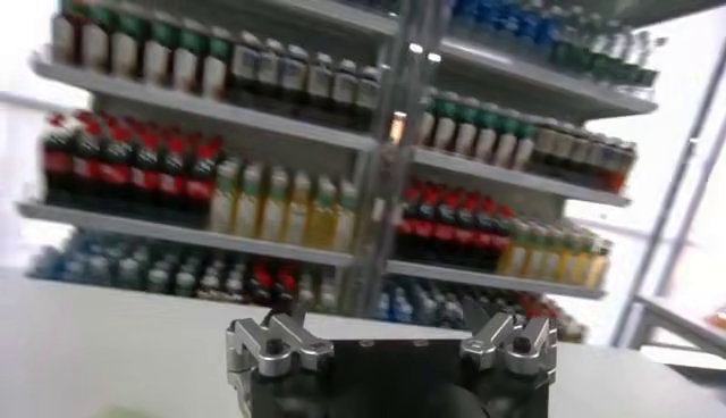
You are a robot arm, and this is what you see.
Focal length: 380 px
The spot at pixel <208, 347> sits 0.47 meters from the camera.
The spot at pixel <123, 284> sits 1.05 meters from the camera.
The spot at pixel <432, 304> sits 1.26 meters from the camera.
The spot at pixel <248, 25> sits 1.26 meters from the camera.
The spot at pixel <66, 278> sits 1.02 meters from the camera.
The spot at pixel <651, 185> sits 2.07 meters from the camera.
